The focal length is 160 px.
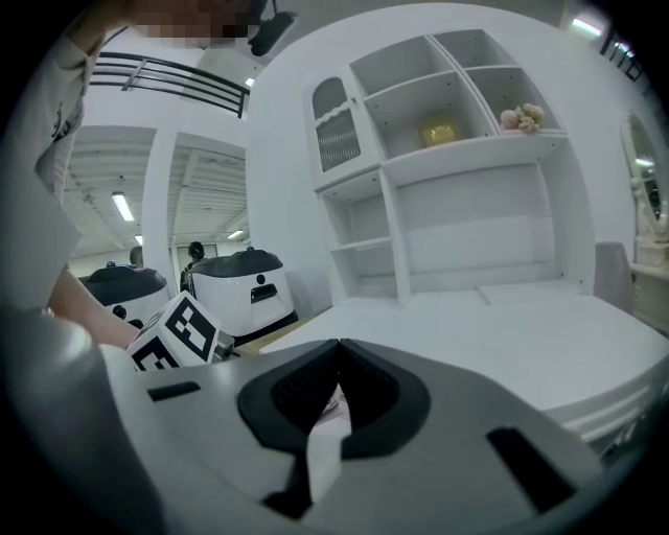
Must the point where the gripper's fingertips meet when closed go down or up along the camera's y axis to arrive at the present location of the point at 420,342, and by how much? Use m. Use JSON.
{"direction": "down", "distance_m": 0.125}

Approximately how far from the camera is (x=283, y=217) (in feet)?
3.811

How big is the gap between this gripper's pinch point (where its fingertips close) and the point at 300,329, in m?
0.428

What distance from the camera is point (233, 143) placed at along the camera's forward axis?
1.276 m

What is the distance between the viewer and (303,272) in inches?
43.99

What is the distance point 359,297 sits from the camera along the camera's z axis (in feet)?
2.431

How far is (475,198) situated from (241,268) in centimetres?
110.5

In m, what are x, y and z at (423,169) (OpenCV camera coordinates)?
(0.330, -0.363, 0.505)

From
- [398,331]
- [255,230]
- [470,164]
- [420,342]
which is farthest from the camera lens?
[255,230]

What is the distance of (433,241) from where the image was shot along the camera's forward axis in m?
0.629

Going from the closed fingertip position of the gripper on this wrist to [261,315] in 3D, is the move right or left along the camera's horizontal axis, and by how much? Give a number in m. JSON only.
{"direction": "left", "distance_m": 0.386}

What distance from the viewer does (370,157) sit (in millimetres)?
472

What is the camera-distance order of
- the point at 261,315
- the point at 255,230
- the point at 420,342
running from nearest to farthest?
the point at 420,342 < the point at 261,315 < the point at 255,230

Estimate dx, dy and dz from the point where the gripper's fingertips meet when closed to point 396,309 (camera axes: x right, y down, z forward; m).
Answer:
(0.217, 0.106, 0.421)

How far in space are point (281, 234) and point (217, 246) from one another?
3868 mm

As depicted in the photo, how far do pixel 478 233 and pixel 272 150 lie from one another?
5.171 feet

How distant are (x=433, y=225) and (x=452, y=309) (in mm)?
373

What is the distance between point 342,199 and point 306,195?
0.389m

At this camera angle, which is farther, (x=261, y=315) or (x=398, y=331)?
(x=261, y=315)

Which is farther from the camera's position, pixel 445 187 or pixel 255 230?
pixel 255 230

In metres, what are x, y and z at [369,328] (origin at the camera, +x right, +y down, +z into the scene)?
(0.093, 0.183, 0.430)

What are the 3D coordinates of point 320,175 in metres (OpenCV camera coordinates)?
(-0.068, -0.367, 0.594)

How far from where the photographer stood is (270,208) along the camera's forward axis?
4.096ft

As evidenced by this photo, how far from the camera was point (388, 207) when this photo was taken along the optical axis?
49.6 cm

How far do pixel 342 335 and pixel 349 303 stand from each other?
0.886 feet

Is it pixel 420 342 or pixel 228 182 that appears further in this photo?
pixel 228 182

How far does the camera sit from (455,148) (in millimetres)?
351
